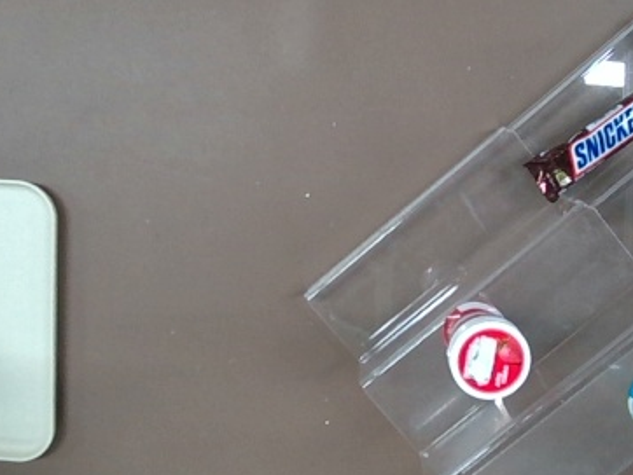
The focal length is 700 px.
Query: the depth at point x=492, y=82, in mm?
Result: Around 583 millimetres.
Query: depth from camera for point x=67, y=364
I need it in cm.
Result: Around 65.3 centimetres.
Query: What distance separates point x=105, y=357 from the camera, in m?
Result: Around 0.647 metres.
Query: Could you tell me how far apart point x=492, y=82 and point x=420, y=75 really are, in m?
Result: Around 0.061 metres.
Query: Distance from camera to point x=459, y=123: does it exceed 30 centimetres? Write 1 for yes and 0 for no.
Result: 1
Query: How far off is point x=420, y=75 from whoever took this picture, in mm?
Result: Around 590 millimetres.
